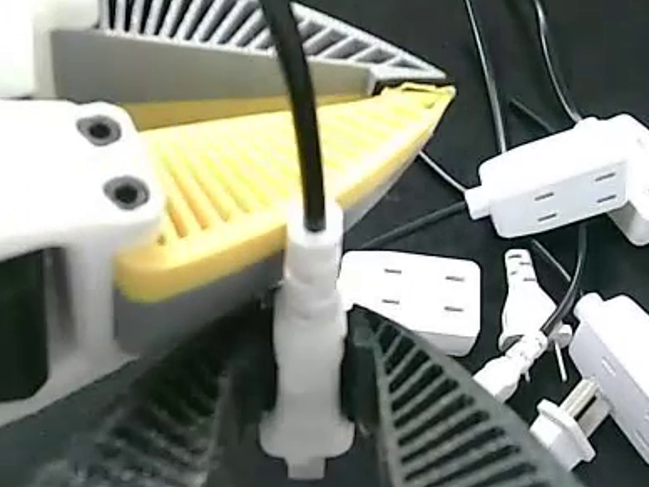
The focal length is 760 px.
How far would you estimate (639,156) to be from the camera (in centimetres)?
27.3

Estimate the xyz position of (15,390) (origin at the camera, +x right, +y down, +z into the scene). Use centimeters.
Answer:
(-3.5, 1.7, 8.9)

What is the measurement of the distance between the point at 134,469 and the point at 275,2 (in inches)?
2.17

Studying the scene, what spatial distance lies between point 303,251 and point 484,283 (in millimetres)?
188

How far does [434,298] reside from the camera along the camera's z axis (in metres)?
0.254

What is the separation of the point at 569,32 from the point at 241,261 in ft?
0.904

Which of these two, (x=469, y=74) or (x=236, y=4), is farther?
(x=469, y=74)

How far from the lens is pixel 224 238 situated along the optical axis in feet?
0.306

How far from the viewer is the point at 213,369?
108 millimetres

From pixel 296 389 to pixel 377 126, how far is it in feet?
0.139

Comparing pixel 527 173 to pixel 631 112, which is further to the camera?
pixel 631 112

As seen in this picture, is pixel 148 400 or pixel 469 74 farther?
pixel 469 74

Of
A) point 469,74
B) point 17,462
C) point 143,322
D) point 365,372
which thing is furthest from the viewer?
point 469,74

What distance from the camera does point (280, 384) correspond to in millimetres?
120

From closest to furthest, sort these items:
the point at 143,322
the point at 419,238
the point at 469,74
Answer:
1. the point at 143,322
2. the point at 419,238
3. the point at 469,74

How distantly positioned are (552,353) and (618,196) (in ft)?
0.196

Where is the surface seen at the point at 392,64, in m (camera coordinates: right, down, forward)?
(0.011, -0.029, 0.121)

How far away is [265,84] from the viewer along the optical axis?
11.8cm

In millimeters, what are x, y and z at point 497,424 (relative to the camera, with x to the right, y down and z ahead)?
(22, 23, 96)

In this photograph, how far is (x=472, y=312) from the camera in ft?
0.829

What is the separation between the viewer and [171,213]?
0.095m

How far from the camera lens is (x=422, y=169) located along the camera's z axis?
0.974 ft

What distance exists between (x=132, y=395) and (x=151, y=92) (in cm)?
4.5
